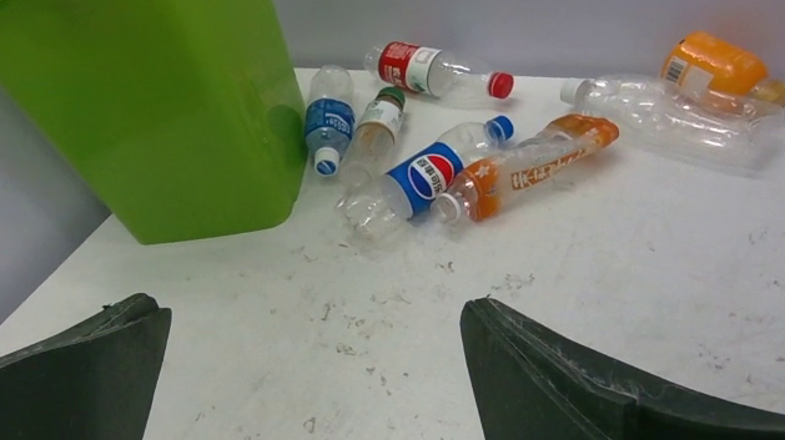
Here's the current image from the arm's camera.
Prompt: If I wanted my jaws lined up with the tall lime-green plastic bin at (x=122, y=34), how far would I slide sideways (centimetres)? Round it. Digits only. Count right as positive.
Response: -18

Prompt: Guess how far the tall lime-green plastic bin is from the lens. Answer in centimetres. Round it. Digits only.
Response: 49

